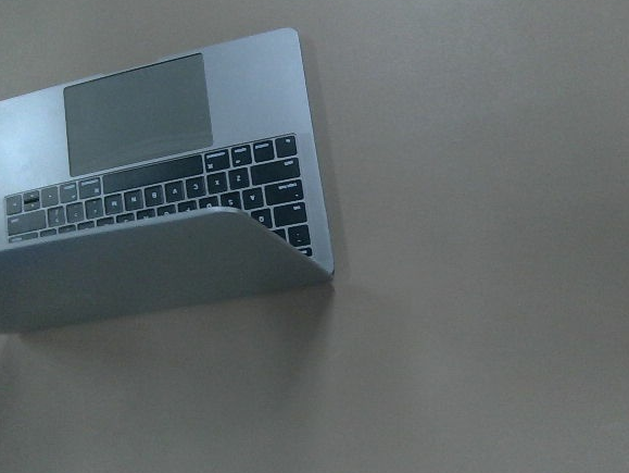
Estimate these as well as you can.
The depth of the point at [350, 235] is 39.9cm.
The depth of the point at [292, 133] is 41.1cm.
The depth of the point at [322, 95] is 41.8cm.
The depth of the point at [151, 188] is 43.0cm.
The depth of the point at [246, 260] is 27.7cm.
